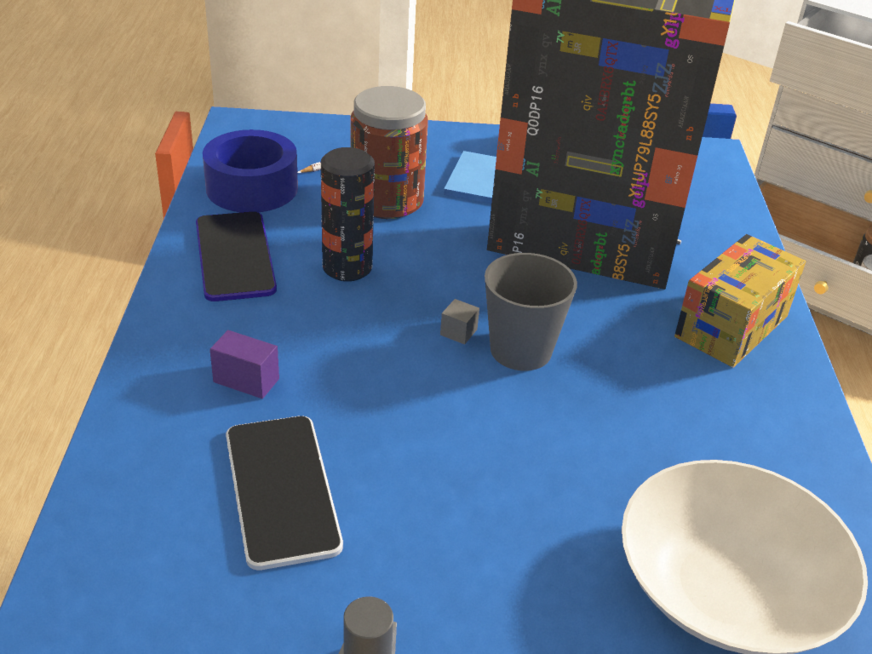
> Which lies at a shorter distance from the camera: the jar at pixel (392, 146) or the cup at pixel (525, 324)?
The cup
> Measure the cup at pixel (525, 324) to the box at pixel (738, 299), straight line.
20.8 cm
> Would you say the point at (270, 364) or the point at (144, 209) is farther from the camera?
The point at (144, 209)
> How far from the camera would you say the box at pixel (738, 299) is?
98.5 cm
> If I'm looking through this camera, how far away is the point at (690, 197)?
126.2 cm
> how about the point at (64, 461), is it farther than 53 cm from the camera
Return a boolean.
True
> Work out how far the point at (64, 461) is from the jar at pixel (392, 146).
47.7 cm
